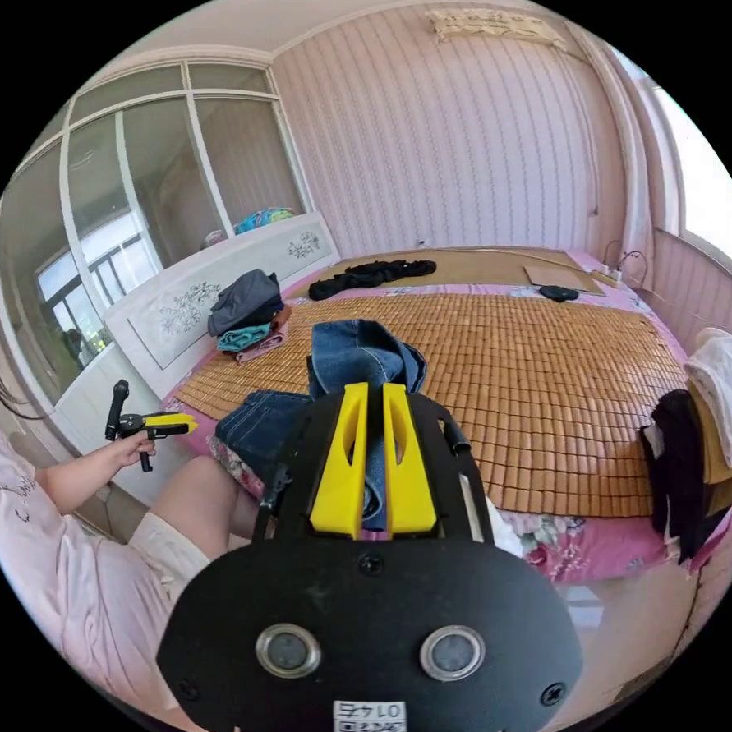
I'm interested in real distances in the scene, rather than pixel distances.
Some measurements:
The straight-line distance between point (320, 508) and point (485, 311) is 74.2 cm.
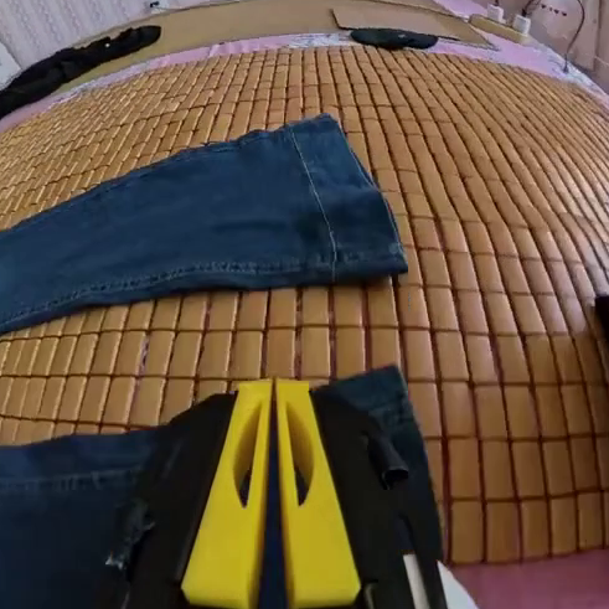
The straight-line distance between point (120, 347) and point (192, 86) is 45.7 cm.
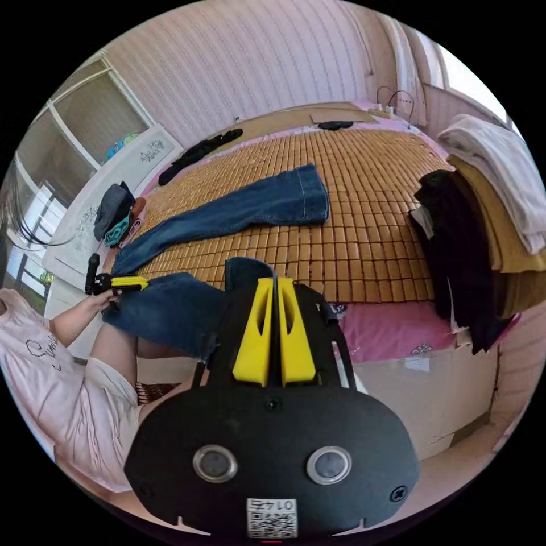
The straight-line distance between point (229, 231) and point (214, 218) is 9.4 cm.
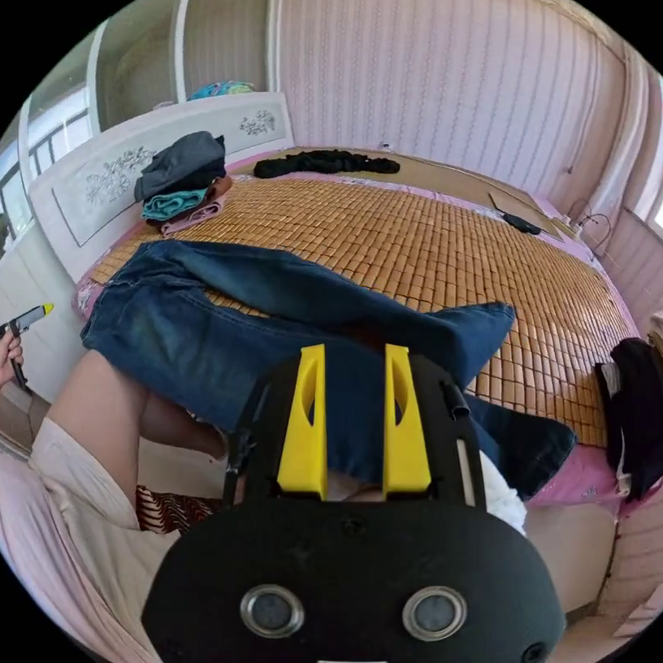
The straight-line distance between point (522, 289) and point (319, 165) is 91.7 cm.
